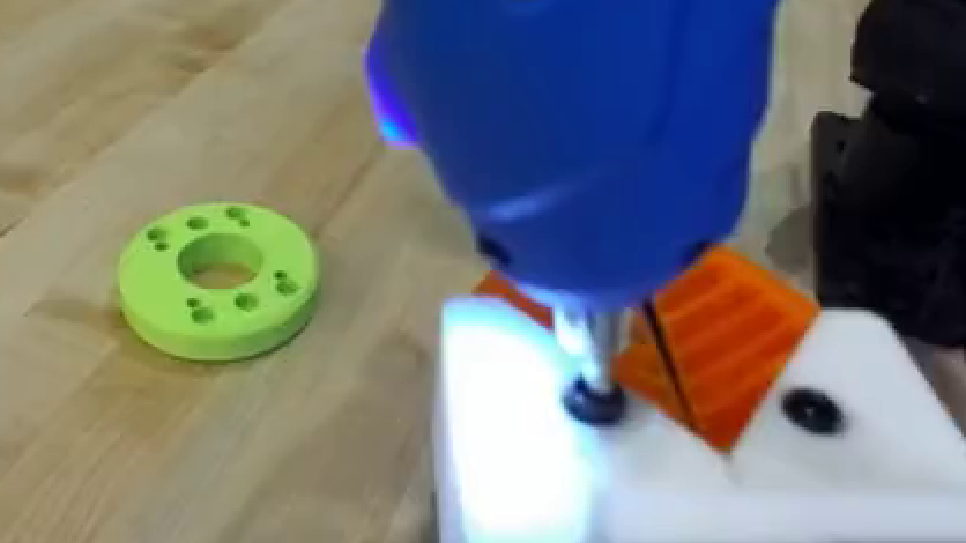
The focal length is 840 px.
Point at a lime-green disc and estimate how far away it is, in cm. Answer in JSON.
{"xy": [218, 266], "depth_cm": 39.4}
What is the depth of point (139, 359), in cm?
35.0
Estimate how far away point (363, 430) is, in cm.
33.4
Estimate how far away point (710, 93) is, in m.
0.09
